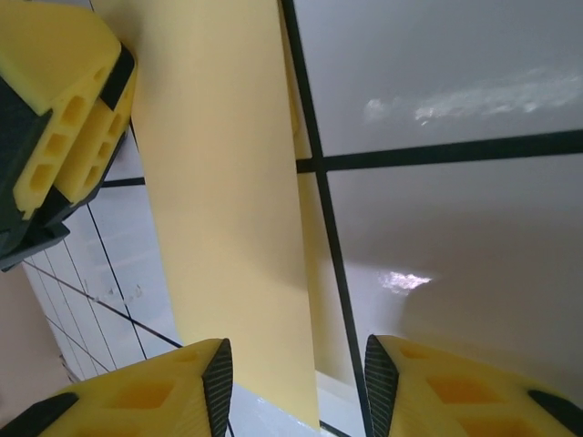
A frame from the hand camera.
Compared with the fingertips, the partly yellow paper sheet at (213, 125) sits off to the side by twenty-eight millimetres to the left.
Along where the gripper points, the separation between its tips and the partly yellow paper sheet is fifty-three millimetres.
